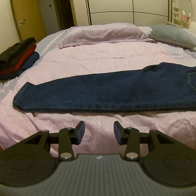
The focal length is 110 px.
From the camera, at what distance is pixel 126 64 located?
501 millimetres

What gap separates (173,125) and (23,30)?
2.198 m

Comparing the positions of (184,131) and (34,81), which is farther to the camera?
(34,81)

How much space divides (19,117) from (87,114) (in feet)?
0.730

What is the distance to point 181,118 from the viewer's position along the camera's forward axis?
229mm

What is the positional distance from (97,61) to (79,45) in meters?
0.300

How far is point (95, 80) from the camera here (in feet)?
1.160

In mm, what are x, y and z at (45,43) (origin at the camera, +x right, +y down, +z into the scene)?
(-485, -503, 862)

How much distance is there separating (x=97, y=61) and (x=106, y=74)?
8.39 inches

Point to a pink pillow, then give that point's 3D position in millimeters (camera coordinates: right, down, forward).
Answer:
[103, 34], at (35, -468, 727)

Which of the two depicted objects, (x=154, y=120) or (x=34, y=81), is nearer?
(x=154, y=120)

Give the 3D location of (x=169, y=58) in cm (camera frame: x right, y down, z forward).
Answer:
(41.0, -22.5, 52.0)

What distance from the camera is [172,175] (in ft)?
0.119

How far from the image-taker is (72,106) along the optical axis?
28.8 centimetres

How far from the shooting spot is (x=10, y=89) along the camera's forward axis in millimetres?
398

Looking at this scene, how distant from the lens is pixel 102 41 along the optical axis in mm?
737

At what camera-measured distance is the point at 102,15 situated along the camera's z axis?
173.4 centimetres

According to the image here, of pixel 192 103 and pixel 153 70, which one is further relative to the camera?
pixel 153 70
